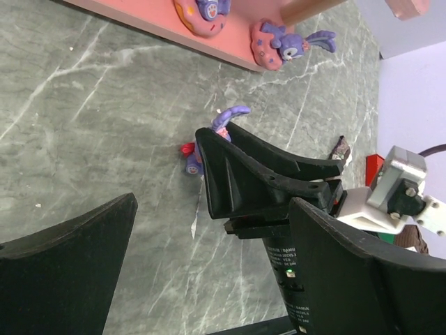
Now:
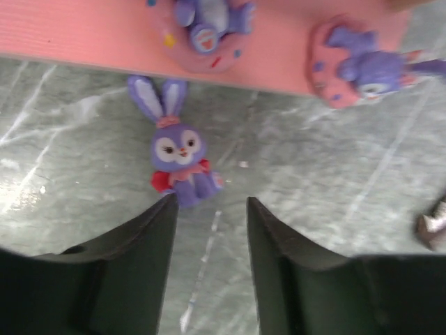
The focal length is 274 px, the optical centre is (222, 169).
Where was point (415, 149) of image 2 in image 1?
[311, 118]
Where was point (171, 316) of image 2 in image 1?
[184, 224]
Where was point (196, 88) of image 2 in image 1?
[187, 55]
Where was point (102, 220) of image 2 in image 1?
[136, 137]
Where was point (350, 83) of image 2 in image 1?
[278, 51]
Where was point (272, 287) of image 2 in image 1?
on the gripper
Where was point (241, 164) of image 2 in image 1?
[217, 110]
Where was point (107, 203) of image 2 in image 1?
[139, 125]
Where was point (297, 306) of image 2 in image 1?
on the gripper
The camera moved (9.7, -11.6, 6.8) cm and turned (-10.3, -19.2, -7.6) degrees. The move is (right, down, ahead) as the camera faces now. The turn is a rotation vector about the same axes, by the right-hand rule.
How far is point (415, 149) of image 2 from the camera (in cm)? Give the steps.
Match in image 1: (311, 118)
Lens distortion: small
With the camera's turn undone = (311, 118) rotated by (10.3, 19.2, 7.6) degrees = (451, 71)
Shift in y = 71 − 149 = -78 px
Pixels from centre = 71 − 169 = -98 px
Depth = (focal length × move down − pixels from centre × move ahead) / shift = (274 × (-11.6) − (-98) × 6.8) / (-78) = (-3178.4 − (-666.4)) / (-78) = -2512 / (-78) = 32.2 cm
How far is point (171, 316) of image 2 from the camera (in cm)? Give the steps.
Match in image 1: (184, 224)
Lens distortion: small
With the camera's turn undone = (184, 224) rotated by (10.3, 19.2, 7.6) degrees = (273, 175)
Shift in y = 175 − 316 = -141 px
Pixels from centre = 175 − 169 = 6 px
Depth = (focal length × move down − pixels from centre × move ahead) / shift = (274 × (-11.6) − 6 × 6.8) / (-141) = (-3178.4 − 40.8) / (-141) = -3219.2 / (-141) = 22.8 cm
